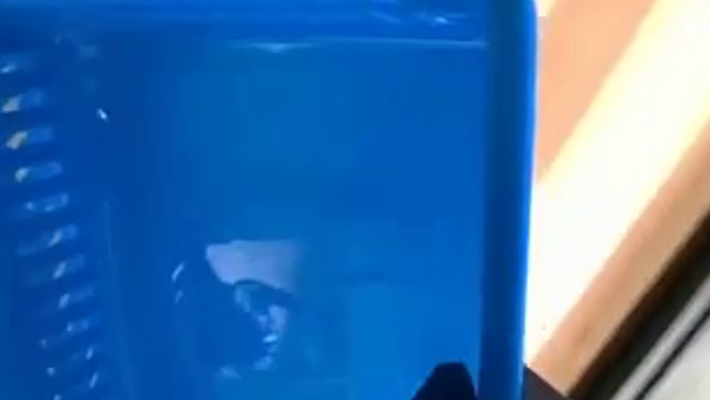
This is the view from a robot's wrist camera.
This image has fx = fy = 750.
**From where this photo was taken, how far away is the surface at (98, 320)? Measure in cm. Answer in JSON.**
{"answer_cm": 18.1}

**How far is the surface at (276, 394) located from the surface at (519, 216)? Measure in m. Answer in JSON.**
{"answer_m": 0.122}

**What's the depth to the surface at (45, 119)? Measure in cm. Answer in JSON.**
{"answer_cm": 16.5}

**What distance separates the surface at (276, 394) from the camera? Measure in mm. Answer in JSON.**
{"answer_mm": 181}

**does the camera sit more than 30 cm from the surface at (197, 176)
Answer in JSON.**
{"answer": false}

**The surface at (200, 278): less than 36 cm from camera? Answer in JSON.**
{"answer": true}

